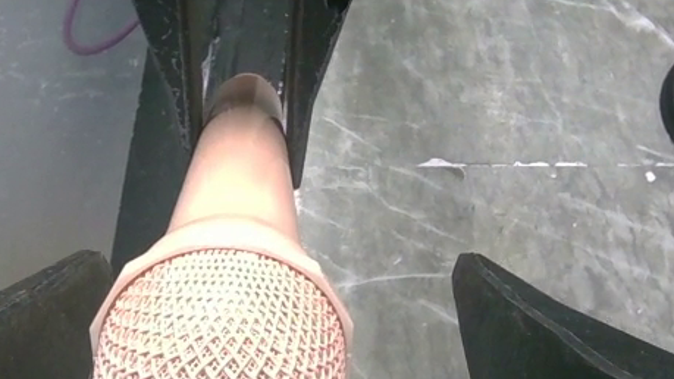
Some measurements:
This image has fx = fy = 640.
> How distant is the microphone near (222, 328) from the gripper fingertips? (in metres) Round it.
0.05 metres
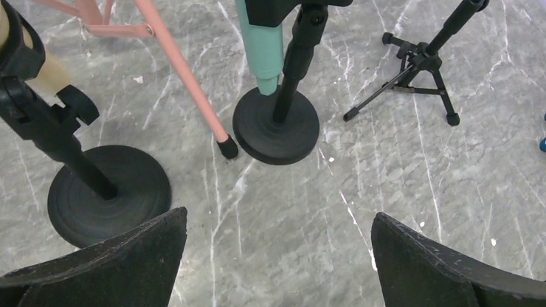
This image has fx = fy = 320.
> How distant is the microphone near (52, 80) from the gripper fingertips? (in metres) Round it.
0.19 metres
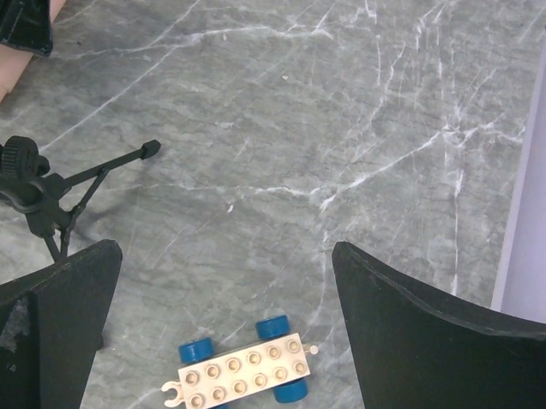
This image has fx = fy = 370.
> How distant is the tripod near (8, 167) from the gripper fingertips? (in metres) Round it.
0.11 metres
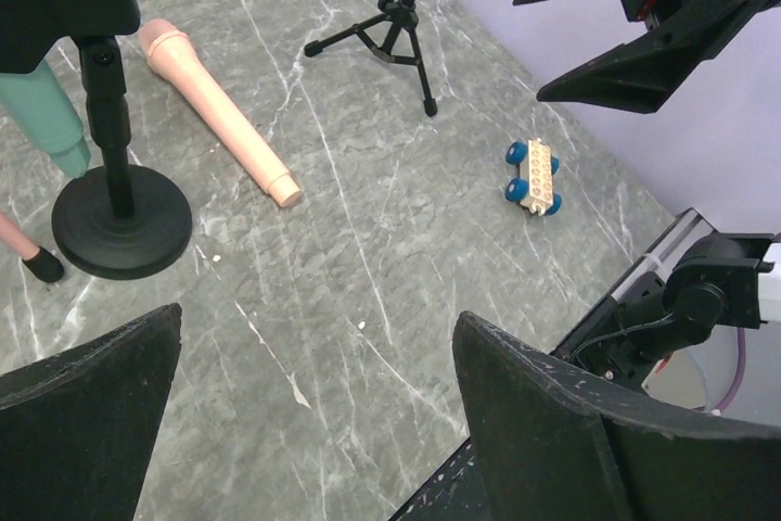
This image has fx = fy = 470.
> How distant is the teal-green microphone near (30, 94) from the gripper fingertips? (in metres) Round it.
0.21 metres
